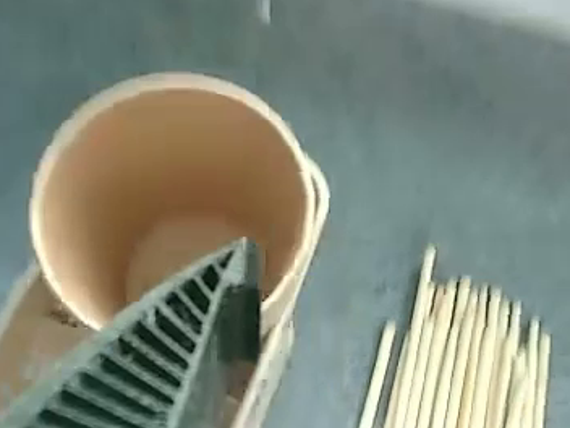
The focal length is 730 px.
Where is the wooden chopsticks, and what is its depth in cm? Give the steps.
Pixel: (465, 396)
Edges: (371, 376), (545, 394)
Size in the image = √((545 - 371)² + (394 - 376)²) = 175 px
Physical size ≈ 8.6 cm
Depth = focal length × physical size / size in the image = 730 × 8.6 / 175 = 35.9 cm
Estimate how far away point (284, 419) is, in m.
0.347
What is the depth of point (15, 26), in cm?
44.3
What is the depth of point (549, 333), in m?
0.375
